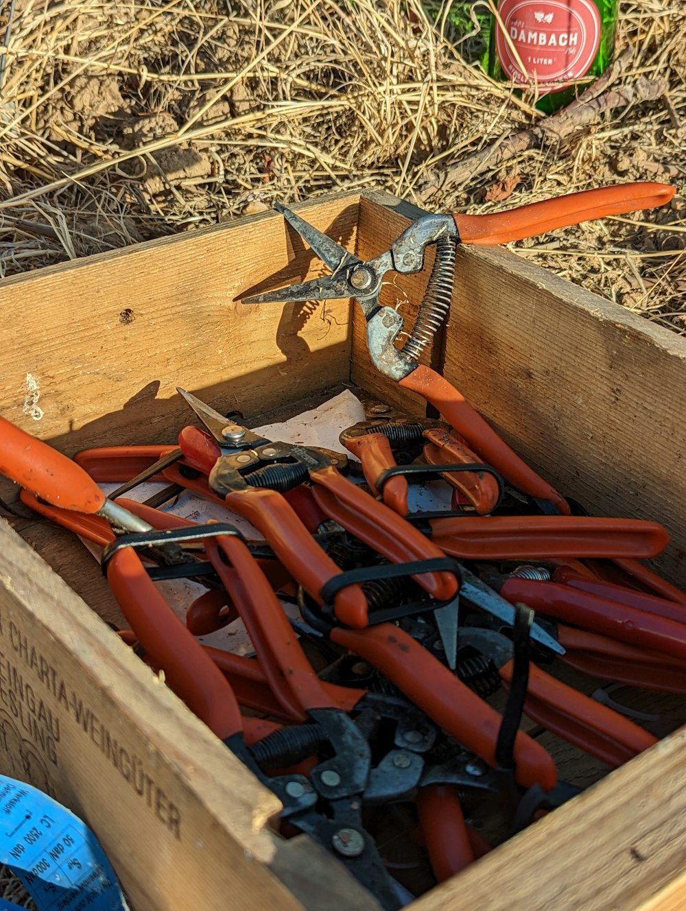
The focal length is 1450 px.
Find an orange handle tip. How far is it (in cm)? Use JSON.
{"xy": [560, 213], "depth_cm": 57.7}
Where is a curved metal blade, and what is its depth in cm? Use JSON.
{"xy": [307, 291], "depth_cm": 58.9}
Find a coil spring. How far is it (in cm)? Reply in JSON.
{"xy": [433, 300], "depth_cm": 57.7}
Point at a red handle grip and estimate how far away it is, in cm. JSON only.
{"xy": [549, 538], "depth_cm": 52.2}
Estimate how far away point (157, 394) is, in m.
0.614
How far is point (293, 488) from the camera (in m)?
0.540
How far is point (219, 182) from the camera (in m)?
0.736
